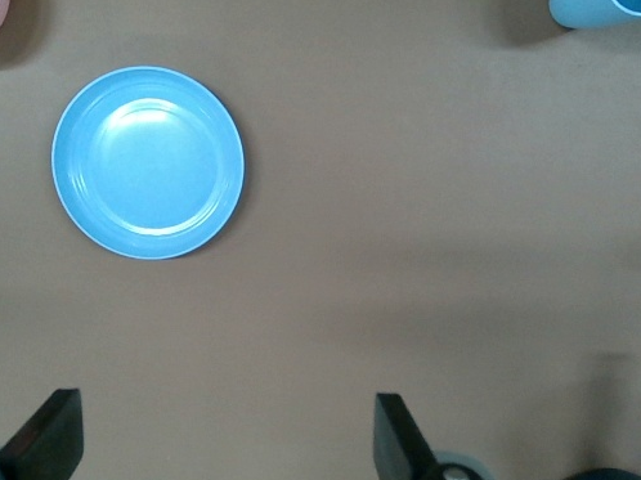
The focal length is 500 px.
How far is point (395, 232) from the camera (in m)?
0.549
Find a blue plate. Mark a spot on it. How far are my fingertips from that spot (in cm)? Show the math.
Where the fingertips would meet: pixel (233, 404), depth ≈ 16.4 cm
Blue plate: pixel (147, 153), depth ≈ 53.3 cm
Ahead = object depth - fingertip depth = 53.3 - 16.4 = 36.9 cm
Right of the fingertips ≈ -11.6 cm
Down from the fingertips ≈ -13.4 cm
Distance = √(ahead² + right² + down²) = √(36.9² + (-11.6)² + (-13.4)²) = 40.9 cm
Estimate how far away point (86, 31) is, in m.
0.515
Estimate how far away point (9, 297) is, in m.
0.565
